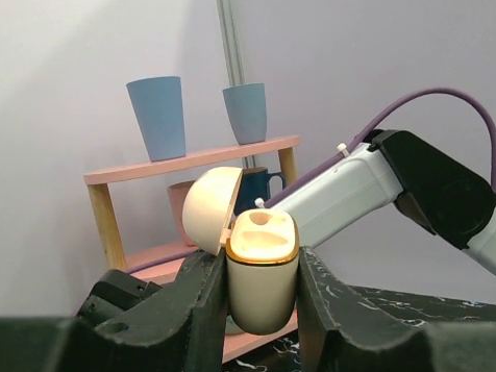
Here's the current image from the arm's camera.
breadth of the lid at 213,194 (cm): 1.5
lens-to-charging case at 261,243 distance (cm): 12.2
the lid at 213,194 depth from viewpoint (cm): 12.6
